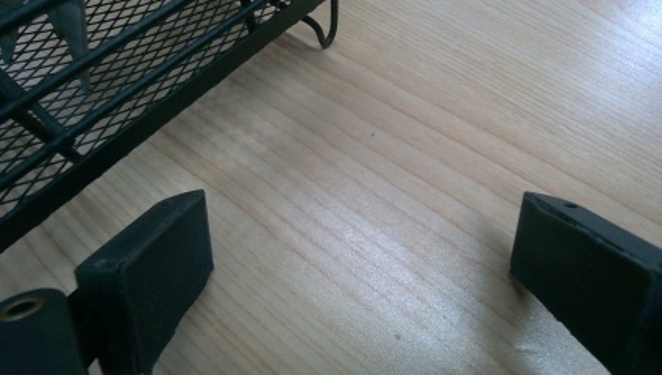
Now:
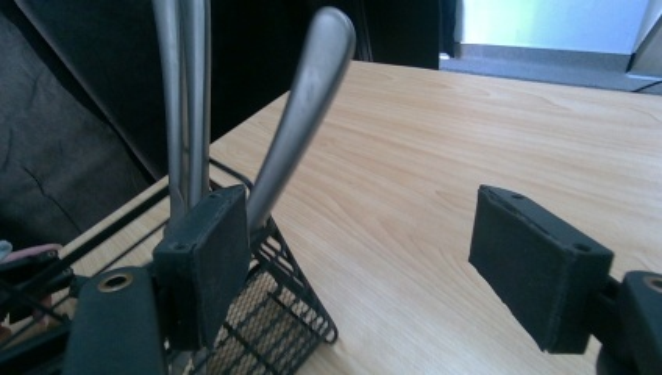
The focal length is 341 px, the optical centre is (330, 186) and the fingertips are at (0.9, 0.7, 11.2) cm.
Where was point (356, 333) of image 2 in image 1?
[366, 38]
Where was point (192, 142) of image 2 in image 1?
out of view
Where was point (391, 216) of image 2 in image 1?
out of view
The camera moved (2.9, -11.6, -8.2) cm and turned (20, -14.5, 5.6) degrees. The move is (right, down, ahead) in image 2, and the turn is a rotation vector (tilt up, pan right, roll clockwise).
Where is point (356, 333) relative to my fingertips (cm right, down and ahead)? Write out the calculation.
In image 1: (366, 38)
Lens distortion: small
Corrected for the turn = (366, 38) rotated by (-20, 14.5, -5.6) degrees = (442, 155)
Shift in y = 155 - 333 = -178 px
Pixels from centre = 155 - 186 = -31 px
Depth = (focal length * move down - pixels from centre * move ahead) / shift = (341 * (-11.6) - (-31) * (-8.2)) / (-178) = (-3955.6 - 254.2) / (-178) = -4209.8 / (-178) = 23.7 cm
Right of the camera = (x - centre x) * depth / focal length = (356 - 330) * 23.7 / 341 = 1.8 cm
Down from the camera = (y - centre y) * depth / focal length = (333 - 186) * 23.7 / 341 = 10.2 cm
Offset = (right, down, depth) - fingertips = (1.8, 10.2, 23.7) - (0.9, 0.7, 11.2) = (0.9, 9.5, 12.5) cm
Between the fingers? no
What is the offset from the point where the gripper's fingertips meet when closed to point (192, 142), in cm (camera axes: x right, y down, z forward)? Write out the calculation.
In image 1: out of view, so can't triangulate
Estimated depth ≈ 15.5 cm
Right of the camera = (x - centre x) * depth / focal length = (192 - 330) * 15.5 / 341 = -6.3 cm
Down from the camera = (y - centre y) * depth / focal length = (142 - 186) * 15.5 / 341 = -2.0 cm
Offset = (right, down, depth) - fingertips = (-6.3, -2.0, 15.5) - (0.9, 0.7, 11.2) = (-7.2, -2.7, 4.3) cm
Between the fingers? no
